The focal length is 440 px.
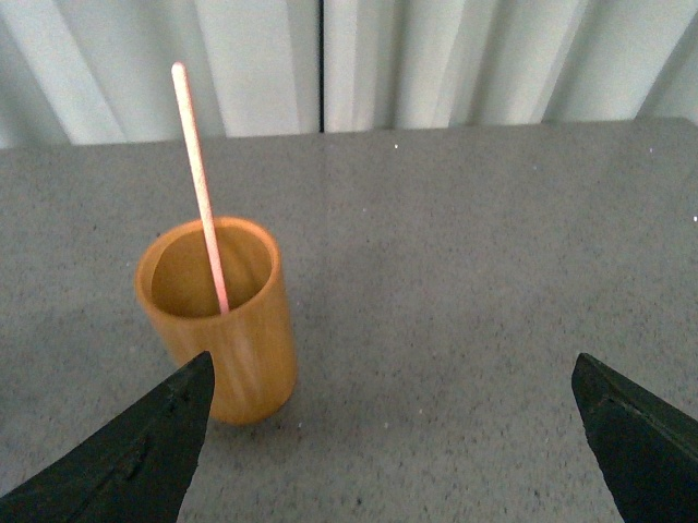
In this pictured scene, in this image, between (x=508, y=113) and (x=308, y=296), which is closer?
(x=308, y=296)

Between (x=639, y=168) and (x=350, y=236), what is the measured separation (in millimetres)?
391

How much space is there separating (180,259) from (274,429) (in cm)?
13.7

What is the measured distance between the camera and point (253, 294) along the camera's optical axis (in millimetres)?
317

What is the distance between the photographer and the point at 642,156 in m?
0.56

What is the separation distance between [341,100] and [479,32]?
0.617 ft

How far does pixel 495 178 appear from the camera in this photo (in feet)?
1.71

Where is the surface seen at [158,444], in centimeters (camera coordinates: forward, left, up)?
(7.5, 3.3, -3.1)

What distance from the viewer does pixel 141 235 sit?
1.435 ft

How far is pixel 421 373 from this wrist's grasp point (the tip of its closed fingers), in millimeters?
253

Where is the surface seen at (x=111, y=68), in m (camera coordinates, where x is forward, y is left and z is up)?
(0.482, 0.267, 0.223)

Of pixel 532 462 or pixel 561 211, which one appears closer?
pixel 532 462

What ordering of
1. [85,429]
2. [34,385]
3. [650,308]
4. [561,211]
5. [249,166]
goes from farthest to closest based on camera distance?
[249,166], [561,211], [650,308], [34,385], [85,429]

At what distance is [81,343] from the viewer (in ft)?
1.16

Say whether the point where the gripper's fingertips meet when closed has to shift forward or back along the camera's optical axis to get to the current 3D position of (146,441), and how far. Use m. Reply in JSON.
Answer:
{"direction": "back", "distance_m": 0.028}

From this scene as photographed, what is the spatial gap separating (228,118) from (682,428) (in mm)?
562

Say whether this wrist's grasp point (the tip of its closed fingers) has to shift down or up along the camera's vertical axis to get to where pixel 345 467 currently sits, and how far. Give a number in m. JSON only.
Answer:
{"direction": "down", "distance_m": 0.113}

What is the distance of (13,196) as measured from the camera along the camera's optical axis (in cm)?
47.5

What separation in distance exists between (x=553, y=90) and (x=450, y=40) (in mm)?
203

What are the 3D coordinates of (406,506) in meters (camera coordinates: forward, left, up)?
(0.277, -0.036, -0.154)

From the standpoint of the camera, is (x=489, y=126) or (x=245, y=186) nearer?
(x=245, y=186)

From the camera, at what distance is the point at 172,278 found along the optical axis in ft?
0.87

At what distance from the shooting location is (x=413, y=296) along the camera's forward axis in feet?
1.29

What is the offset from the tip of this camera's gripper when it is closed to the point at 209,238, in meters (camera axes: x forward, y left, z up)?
(0.162, 0.093, 0.040)

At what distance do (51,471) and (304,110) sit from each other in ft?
1.78

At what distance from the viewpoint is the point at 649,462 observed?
77 mm

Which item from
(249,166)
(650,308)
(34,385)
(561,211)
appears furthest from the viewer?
(249,166)
